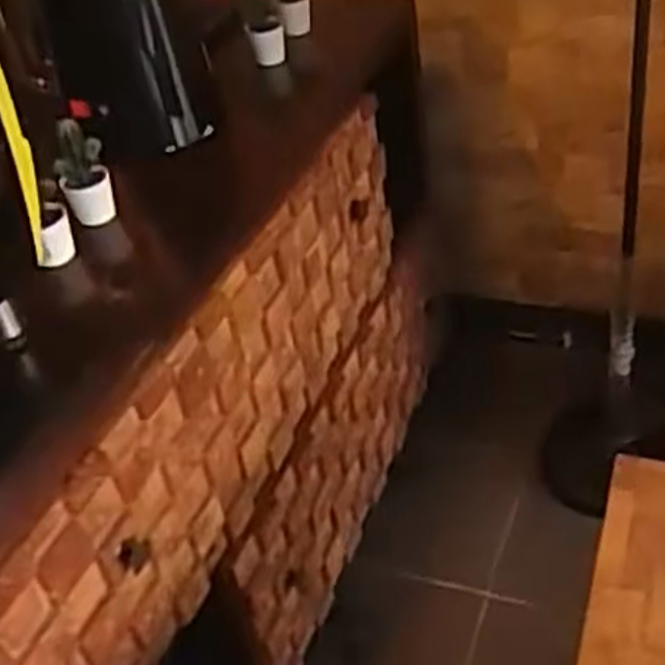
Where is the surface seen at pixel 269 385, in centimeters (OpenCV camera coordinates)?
(-7.9, 6.7, 128.1)

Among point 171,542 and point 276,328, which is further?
point 276,328

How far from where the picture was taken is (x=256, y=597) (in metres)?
1.320

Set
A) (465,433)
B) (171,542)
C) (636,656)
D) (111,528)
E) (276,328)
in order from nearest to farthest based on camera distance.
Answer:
(636,656)
(111,528)
(171,542)
(276,328)
(465,433)

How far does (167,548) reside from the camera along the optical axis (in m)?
1.100

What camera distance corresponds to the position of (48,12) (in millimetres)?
1366

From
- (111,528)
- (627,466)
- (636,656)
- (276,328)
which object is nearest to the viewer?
(636,656)

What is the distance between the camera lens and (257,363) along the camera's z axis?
1.249 metres

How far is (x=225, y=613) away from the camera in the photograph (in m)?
1.275

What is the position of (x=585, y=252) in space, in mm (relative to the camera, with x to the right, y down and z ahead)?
(493, -157, 1833)

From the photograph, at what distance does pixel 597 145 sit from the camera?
67.57 inches

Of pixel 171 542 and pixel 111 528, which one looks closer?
pixel 111 528

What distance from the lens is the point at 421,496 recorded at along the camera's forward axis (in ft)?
6.324

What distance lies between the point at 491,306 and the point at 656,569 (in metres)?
1.331

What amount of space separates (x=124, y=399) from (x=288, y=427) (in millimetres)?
393

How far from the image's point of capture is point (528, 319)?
2084mm

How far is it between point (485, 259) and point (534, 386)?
11.71 inches

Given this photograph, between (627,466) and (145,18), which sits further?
(145,18)

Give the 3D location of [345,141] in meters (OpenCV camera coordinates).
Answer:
(0.020, -0.270, 1.352)

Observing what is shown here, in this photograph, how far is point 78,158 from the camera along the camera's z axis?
114.0cm

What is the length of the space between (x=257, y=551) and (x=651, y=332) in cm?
81.2

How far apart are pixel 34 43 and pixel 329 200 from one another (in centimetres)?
50.0

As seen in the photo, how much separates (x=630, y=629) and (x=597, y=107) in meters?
1.164
